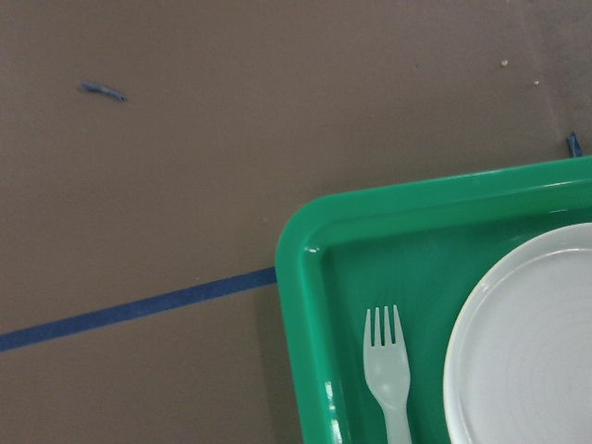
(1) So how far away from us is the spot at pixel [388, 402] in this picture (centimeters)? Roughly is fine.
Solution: Its depth is about 25 cm.
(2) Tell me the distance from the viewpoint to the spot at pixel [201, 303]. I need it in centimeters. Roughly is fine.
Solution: It's roughly 27 cm from the lens.
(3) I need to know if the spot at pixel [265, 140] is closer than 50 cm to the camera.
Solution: yes
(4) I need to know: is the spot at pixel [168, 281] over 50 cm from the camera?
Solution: no
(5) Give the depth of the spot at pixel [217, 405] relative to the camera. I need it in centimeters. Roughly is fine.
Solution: The depth is 27 cm.
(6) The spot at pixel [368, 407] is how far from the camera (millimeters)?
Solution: 250 mm or so.
